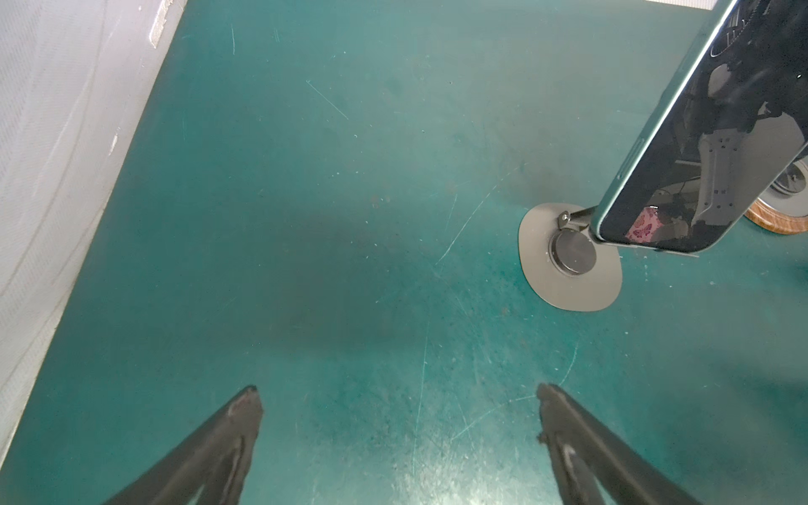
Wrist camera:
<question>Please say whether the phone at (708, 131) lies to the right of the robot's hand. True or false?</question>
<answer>true</answer>
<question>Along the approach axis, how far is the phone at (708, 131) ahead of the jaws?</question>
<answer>2.8 inches</answer>
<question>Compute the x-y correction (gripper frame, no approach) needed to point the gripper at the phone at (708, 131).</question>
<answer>5.5 inches right, 2.9 inches up</answer>
